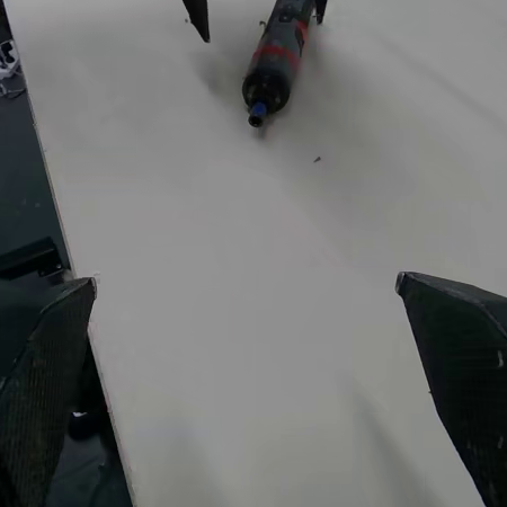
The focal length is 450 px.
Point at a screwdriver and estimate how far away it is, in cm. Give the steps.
Location: (278, 50)
Endpoints: (259, 40), (301, 57)
Apparent span = √((301 − 259)² + (57 − 40)²) = 45 px
Real span ≈ 3.2 cm
Depth = focal length × real span ÷ apparent span = 450 × 3.2 ÷ 45 = 32.0 cm
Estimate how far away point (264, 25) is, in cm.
32.2
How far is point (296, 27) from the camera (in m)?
0.315
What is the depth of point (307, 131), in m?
0.294
